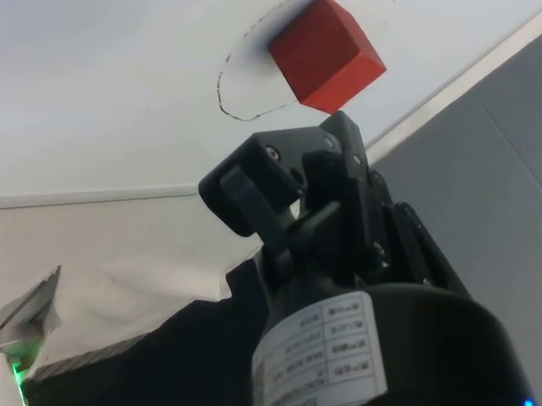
From this vantage point, how far off is point (476,215)? No need to be exact.
Answer:
roughly 1005mm
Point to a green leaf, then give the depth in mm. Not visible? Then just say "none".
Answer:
none
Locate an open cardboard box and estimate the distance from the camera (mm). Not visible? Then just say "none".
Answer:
none
Give a pixel on a red cube, and its distance along the optical axis in mm. Not visible? Then just say "none".
Answer:
(324,52), 345mm
At which pixel can you see a thin circle, and how far away, in mm? Not visible? Then just say "none".
Answer:
(250,88), 413mm
